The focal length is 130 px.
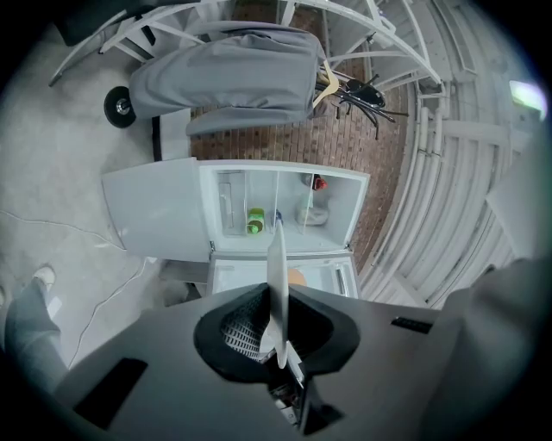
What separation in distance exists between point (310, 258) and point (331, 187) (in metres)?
0.514

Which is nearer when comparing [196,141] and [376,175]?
[196,141]

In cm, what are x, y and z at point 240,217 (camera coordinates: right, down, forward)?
(-19.4, -1.7, 72.1)

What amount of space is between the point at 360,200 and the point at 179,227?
2.993 feet

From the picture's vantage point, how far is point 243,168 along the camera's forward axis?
0.509 metres

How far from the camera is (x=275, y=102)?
1.519 ft

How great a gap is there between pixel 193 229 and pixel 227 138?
2.514 ft

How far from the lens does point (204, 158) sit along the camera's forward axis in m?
0.923

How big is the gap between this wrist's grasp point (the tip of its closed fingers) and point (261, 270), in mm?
536

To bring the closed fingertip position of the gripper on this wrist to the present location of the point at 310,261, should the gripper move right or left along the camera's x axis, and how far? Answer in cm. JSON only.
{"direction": "right", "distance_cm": 18.1}

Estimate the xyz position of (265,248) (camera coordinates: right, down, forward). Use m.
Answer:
(-0.052, 0.155, 0.707)

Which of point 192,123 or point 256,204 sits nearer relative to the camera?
point 192,123

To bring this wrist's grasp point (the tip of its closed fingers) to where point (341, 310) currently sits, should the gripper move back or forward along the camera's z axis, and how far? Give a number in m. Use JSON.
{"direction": "back", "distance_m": 0.052}

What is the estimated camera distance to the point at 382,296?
1.439 meters

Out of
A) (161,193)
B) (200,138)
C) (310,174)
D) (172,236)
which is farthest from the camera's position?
(200,138)

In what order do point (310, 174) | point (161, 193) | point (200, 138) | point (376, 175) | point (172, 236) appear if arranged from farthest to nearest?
point (376, 175), point (200, 138), point (310, 174), point (172, 236), point (161, 193)

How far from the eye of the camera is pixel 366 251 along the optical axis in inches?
63.15

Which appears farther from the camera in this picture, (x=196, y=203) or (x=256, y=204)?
(x=256, y=204)

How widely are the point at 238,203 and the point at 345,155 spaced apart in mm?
1049

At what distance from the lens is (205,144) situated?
0.872 m

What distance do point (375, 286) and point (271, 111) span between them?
2.400 m

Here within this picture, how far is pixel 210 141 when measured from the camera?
869 millimetres

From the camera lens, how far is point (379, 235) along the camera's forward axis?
1.500 metres

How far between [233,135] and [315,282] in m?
1.131

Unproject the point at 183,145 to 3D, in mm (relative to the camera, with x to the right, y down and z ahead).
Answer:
(-719, -596, 818)

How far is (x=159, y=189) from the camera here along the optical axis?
42.6cm

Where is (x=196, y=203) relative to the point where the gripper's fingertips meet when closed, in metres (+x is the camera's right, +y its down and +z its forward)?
(-0.326, -0.122, 0.371)
